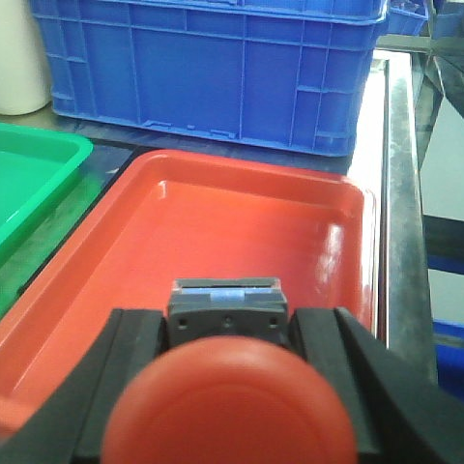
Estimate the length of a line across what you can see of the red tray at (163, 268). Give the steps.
Physical size ≈ 33.2 cm
Edge pixels: (6, 315), (373, 207)
Size in the image = sqrt((373 - 6)^2 + (315 - 207)^2) = 383 px
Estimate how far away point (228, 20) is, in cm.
52.5
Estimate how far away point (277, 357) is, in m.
0.079
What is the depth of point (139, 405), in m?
0.073
